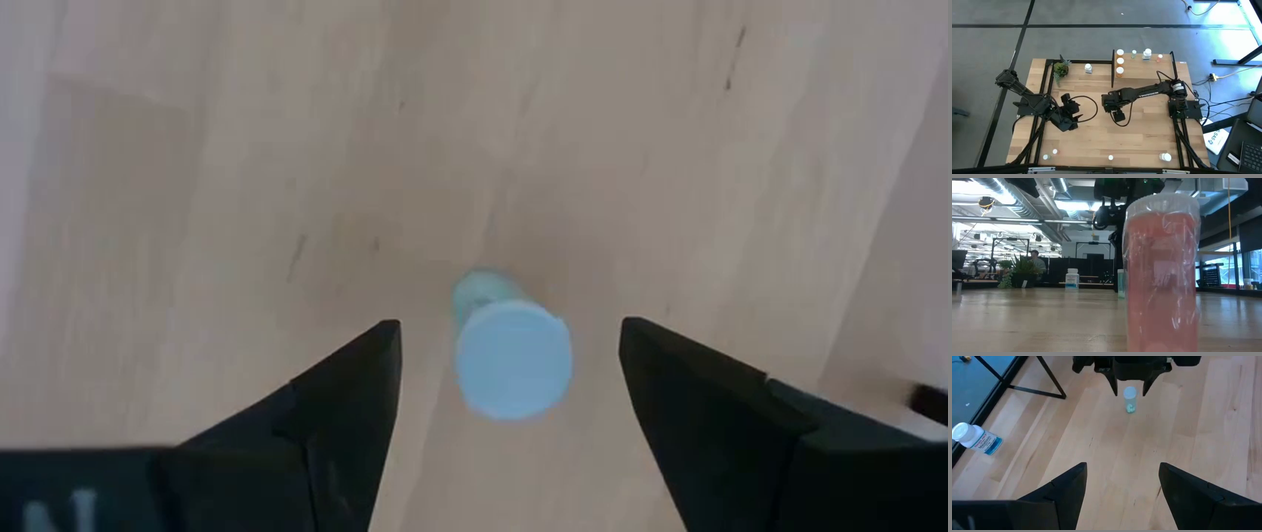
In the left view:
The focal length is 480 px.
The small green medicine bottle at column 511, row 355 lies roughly 0.9 cm from the fingertips.
